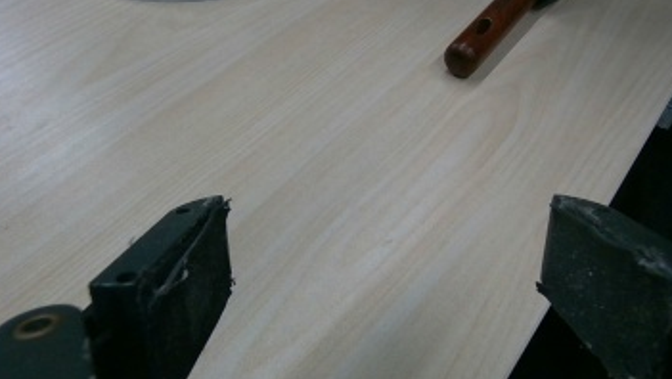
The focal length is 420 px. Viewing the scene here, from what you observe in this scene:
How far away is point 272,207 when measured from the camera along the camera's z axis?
0.172m

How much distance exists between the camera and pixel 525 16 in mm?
240

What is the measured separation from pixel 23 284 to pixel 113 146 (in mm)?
69

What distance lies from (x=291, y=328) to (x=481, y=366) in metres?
0.064

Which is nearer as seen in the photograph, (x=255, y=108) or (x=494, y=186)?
(x=494, y=186)

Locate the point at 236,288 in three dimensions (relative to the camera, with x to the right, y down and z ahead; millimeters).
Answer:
(-36, 36, 153)

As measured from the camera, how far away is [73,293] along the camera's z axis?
156 mm

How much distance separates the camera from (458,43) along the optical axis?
0.203 metres

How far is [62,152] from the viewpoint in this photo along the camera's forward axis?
197 mm

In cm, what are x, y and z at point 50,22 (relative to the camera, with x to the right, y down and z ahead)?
(-17.6, -10.4, 26.2)

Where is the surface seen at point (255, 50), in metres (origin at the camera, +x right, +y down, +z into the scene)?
(-0.045, -0.078, 0.233)

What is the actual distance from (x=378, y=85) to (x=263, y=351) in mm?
137

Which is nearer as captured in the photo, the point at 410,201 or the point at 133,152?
the point at 410,201

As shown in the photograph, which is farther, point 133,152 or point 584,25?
point 584,25

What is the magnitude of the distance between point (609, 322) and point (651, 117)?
16.5cm

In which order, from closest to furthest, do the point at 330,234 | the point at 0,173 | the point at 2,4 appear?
the point at 330,234
the point at 0,173
the point at 2,4

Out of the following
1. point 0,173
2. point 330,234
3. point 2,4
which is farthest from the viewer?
point 2,4

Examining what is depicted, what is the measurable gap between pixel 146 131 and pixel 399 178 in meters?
0.122

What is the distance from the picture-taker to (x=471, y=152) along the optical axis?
0.183m

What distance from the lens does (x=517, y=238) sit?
0.516 ft

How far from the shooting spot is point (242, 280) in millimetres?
155

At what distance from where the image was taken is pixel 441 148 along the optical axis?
7.29 inches

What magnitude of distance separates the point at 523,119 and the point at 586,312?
13.5 cm
